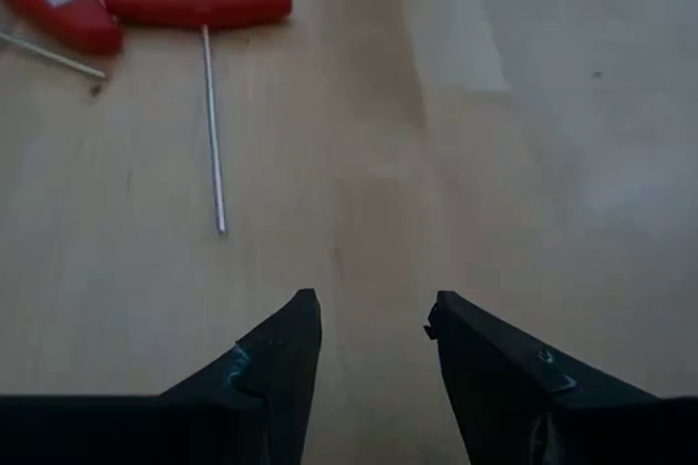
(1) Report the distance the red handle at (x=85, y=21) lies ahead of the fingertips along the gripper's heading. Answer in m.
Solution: 0.088
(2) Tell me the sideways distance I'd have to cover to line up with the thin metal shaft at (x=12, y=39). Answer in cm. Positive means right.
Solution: -14.5
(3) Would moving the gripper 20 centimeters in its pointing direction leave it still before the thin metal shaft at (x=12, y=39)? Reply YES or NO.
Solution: NO
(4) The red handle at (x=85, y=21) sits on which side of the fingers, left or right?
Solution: left
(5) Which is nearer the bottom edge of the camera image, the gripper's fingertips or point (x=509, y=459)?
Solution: point (x=509, y=459)
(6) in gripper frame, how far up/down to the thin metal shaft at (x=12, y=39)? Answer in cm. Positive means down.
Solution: -7.1
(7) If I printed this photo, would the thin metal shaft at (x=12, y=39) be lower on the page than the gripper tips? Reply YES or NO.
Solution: NO
